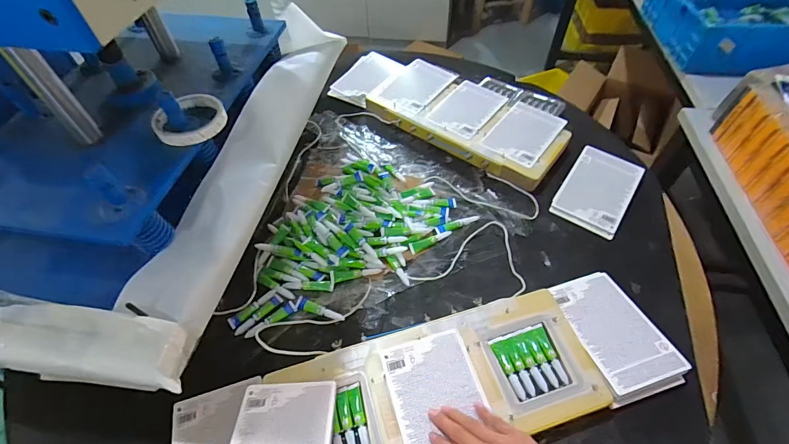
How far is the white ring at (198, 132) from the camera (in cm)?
50.7
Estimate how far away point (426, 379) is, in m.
0.472
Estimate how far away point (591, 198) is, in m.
0.712
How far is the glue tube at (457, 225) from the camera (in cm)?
68.0
